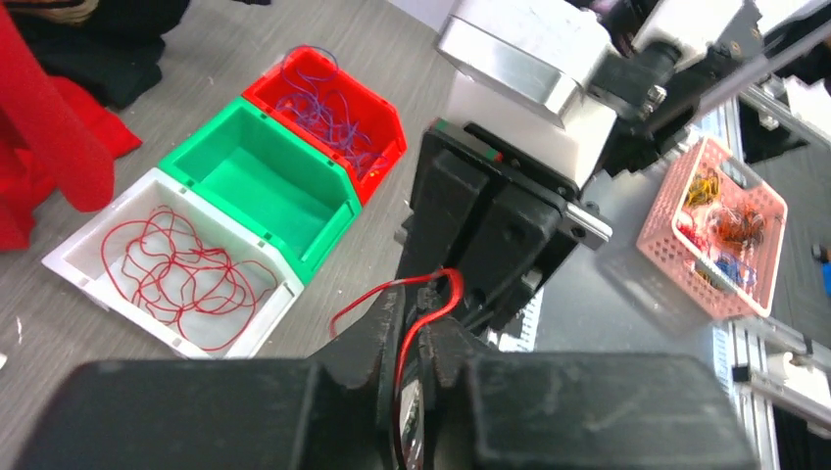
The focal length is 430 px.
[request] What distance is the white plastic bin at <76, 261> from the camera at, in cm?
[reply] ~35.3 cm
[request] How distant is the red plastic bin at <367, 112> from the gripper fingertips, in cm?
[reply] ~43.7 cm
[request] Exercise: find the lateral displacement from the fingertips to the white plastic bin at <76, 261>. (Unit: cm)
[reply] 28.3 cm to the left
